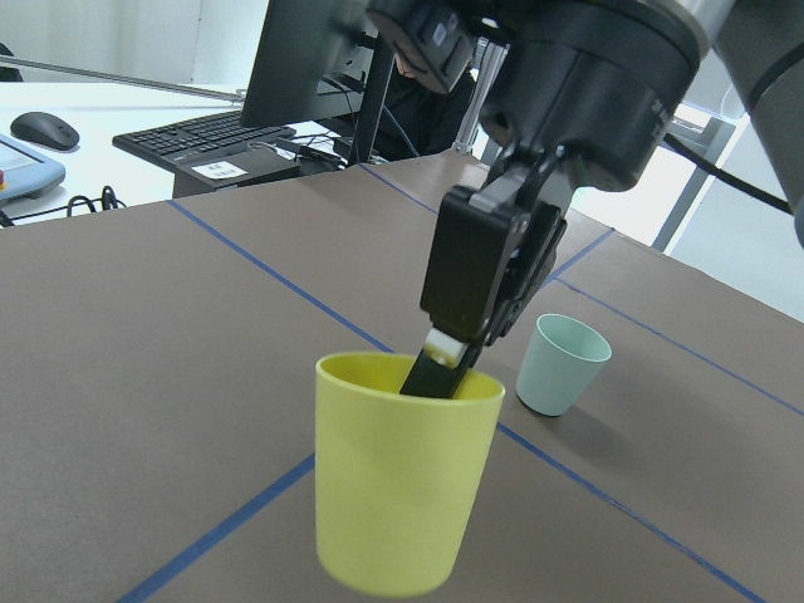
(1) If the yellow cup at (400, 459) were exchanged with the green cup at (548, 376), would the yellow cup at (400, 459) have to travel leftward in the camera's view?
1) yes 2) no
Solution: 2)
(2) If you widened the canvas to add room next to the yellow cup at (400, 459) on the side away from the green cup at (548, 376), which edge would you extend, left or right?
1) left 2) right
Solution: 1)
